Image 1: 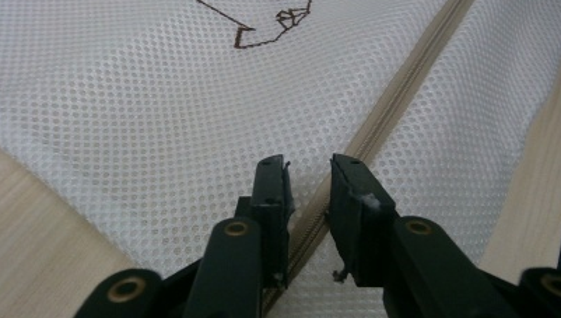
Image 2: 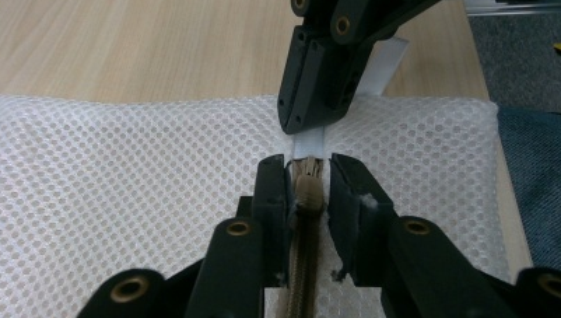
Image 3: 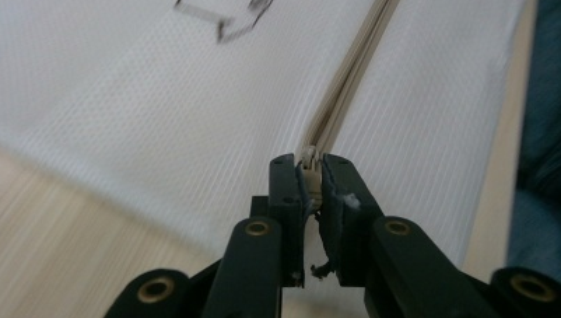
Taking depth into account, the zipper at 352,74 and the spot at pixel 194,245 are 125 mm apart.
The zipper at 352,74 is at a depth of 174 mm.
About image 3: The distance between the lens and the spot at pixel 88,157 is 163 mm.
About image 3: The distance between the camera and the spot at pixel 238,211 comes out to 146 mm.
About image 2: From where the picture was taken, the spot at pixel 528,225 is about 150 mm away.
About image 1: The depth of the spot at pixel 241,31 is 180 mm.
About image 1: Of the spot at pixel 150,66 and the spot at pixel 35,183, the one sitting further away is the spot at pixel 150,66.
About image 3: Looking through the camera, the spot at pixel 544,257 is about 214 mm away.
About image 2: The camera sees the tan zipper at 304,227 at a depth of 102 mm.
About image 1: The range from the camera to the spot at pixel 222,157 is 139 mm.
